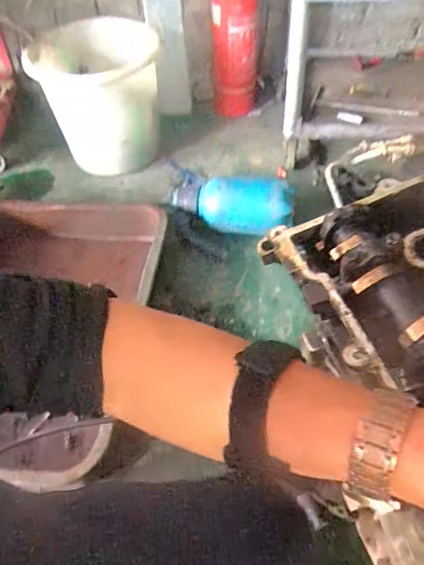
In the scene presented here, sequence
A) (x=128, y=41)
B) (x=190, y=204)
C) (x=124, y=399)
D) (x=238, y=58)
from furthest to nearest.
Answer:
(x=238, y=58)
(x=128, y=41)
(x=190, y=204)
(x=124, y=399)

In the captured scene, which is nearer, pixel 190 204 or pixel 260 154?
pixel 190 204

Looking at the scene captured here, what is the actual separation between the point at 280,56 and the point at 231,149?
313mm

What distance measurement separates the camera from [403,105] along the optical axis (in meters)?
1.276

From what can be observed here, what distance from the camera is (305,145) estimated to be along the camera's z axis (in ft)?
4.142

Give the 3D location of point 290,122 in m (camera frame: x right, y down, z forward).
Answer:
(0.205, -0.414, 1.228)

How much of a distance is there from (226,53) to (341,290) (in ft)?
3.998

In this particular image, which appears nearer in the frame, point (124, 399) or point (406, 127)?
point (124, 399)

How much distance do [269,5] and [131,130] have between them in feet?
1.653

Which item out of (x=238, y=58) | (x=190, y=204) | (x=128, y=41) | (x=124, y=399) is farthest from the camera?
(x=238, y=58)

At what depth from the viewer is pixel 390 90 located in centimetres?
129.5

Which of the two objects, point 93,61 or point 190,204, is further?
point 93,61

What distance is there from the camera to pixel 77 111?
3.879 feet

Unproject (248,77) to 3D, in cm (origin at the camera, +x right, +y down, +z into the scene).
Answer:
(11.2, -62.1, 143.8)

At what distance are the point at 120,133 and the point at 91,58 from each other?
22.9cm

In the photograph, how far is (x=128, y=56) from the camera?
1205 millimetres

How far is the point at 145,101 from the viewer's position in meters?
1.176

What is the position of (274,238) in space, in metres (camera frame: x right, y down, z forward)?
(0.055, -0.039, 0.419)

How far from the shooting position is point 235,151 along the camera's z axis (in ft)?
4.403

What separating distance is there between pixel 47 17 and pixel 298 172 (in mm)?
772

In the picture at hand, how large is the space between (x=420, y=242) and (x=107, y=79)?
898mm

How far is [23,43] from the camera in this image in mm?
1160

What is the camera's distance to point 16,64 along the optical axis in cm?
133.6
